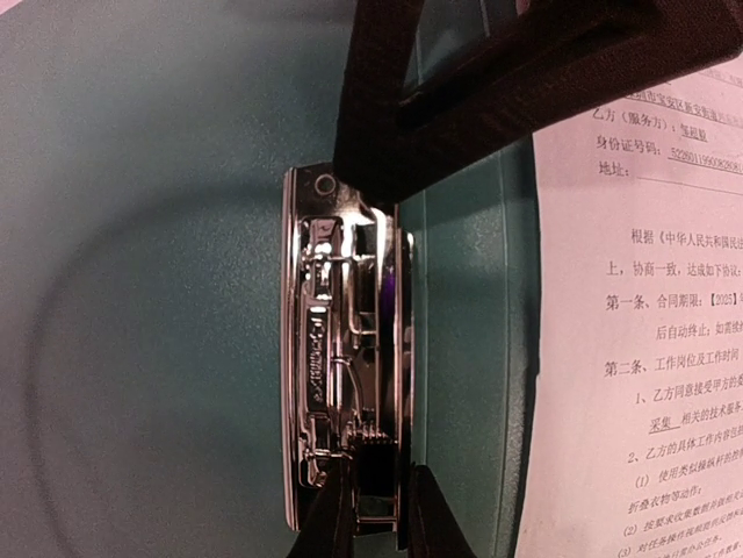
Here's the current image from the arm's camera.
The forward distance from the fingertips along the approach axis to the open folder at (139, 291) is 3.0 cm.
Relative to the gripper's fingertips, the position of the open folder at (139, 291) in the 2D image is higher.
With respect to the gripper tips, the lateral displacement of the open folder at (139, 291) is 6.7 cm left.
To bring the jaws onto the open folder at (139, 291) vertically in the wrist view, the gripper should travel 3.9 cm up.
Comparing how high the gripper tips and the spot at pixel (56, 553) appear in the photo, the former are higher.
